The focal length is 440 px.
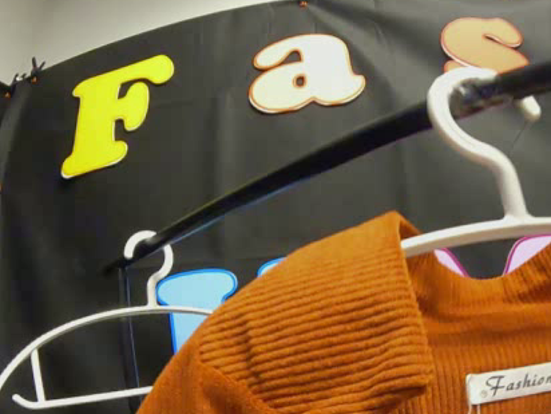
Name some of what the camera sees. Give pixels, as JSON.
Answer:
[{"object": "empty white hanger", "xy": [64, 357]}]

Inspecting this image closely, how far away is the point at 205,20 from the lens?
3.492ft

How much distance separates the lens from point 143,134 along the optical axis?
92.8cm

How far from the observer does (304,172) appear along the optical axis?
283 millimetres

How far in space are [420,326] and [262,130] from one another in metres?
0.782

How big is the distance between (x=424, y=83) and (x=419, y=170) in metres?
0.246

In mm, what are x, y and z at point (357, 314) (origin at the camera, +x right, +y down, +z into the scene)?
(27, 40, 136)

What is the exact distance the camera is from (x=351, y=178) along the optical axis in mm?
797

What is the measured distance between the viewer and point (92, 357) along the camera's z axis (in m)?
0.761

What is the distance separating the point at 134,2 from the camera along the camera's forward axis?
4.821ft

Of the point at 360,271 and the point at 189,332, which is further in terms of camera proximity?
the point at 189,332

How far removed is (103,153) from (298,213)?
1.608 feet

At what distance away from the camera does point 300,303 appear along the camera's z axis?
144 millimetres

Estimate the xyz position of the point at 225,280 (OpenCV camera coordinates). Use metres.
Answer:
(-0.090, 0.145, 0.744)

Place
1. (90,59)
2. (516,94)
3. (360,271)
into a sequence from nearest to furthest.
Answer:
(360,271) < (516,94) < (90,59)

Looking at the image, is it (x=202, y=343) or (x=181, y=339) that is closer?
(x=202, y=343)

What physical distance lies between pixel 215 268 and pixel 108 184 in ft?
1.125

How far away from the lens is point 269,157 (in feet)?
2.782
